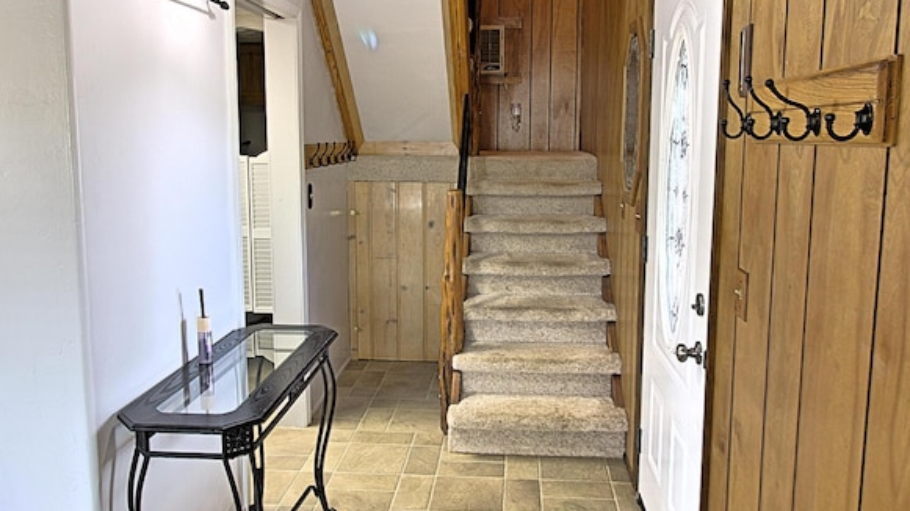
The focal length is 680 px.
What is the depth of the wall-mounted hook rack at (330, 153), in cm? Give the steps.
Endpoints: (303, 157), (357, 151)
Real size ≈ 35.0 cm
Size in the image = sqrt((357 - 303)^2 + (157 - 151)^2) = 54 px
Depth = focal length * real size / size in the image = 680 * 35.0 / 54 = 440.7 cm
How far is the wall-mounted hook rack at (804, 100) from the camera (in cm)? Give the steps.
Endpoints: (722, 84), (899, 96)
Real size ≈ 30.7 cm
Size in the image = sqrt((899 - 722)^2 + (96 - 84)^2) = 177 px
Depth = focal length * real size / size in the image = 680 * 30.7 / 177 = 117.9 cm
